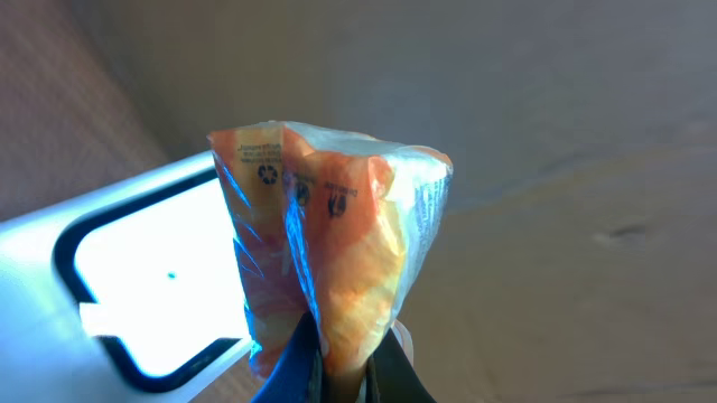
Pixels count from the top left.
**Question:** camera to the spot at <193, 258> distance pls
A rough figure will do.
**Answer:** 15 cm

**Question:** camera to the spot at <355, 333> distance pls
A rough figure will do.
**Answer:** 7 cm

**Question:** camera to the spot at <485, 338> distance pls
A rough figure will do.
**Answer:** 23 cm

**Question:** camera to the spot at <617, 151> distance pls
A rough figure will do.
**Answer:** 16 cm

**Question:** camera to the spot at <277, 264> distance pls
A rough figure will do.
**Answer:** 9 cm

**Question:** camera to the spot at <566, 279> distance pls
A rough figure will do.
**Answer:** 19 cm

